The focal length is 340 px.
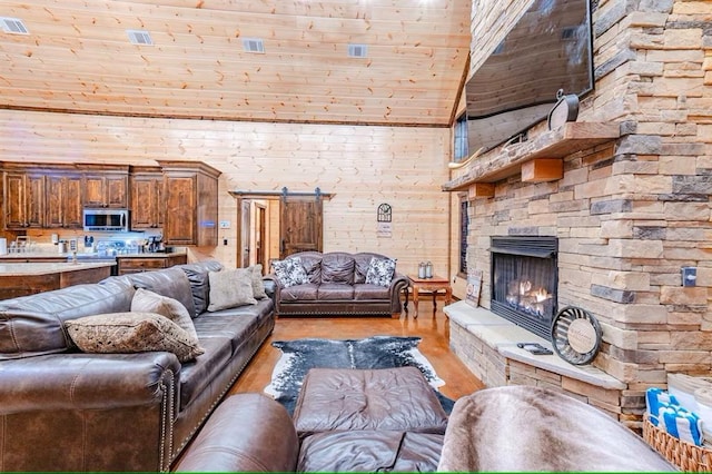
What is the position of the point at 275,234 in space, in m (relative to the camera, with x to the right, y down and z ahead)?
(-2.11, -0.07, 8.93)

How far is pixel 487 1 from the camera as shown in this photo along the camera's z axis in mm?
3562

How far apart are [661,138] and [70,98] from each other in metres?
7.90

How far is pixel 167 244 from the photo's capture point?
5789 millimetres

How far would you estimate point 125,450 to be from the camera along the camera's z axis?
5.13ft

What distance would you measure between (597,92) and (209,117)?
240 inches

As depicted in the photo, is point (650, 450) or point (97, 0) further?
point (97, 0)

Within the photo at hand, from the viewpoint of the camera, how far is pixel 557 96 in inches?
90.9

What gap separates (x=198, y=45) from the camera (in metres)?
5.00

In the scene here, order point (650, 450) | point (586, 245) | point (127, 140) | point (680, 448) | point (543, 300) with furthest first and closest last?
point (127, 140)
point (543, 300)
point (586, 245)
point (680, 448)
point (650, 450)

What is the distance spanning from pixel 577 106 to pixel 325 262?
426 centimetres

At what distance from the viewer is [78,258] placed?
561cm

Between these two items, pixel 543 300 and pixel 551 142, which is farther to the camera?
pixel 543 300

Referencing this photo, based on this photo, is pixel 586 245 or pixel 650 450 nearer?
pixel 650 450

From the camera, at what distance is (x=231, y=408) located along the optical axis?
44.4 inches

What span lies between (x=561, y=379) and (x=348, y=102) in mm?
5337

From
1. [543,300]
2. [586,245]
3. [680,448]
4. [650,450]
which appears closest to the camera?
[650,450]

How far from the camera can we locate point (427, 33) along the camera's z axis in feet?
16.3

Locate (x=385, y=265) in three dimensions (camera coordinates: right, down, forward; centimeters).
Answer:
(48, 46, 550)

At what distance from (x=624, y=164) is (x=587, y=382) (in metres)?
1.24

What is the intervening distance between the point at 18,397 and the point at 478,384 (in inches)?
115

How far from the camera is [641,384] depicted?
187 cm

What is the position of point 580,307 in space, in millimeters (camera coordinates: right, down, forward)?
(1427, 450, 2172)
